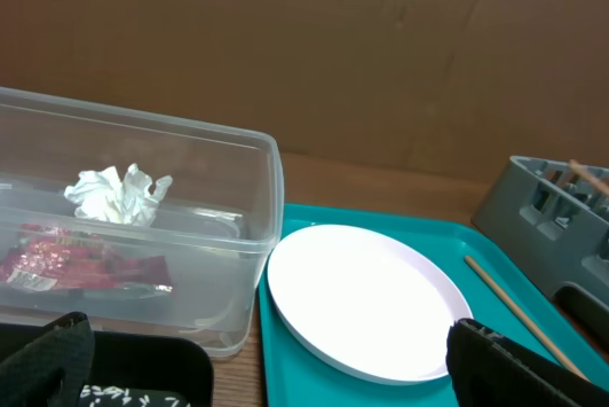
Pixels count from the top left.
* **sideways move to the white plate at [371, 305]:** right by 90 millimetres
* **remaining stroke from the gripper tips to the white tissue wad:** 224 millimetres
* **the white tissue wad lateral offset from jaws:** left by 139 millimetres
* **gripper advance to level with the white plate:** 192 millimetres
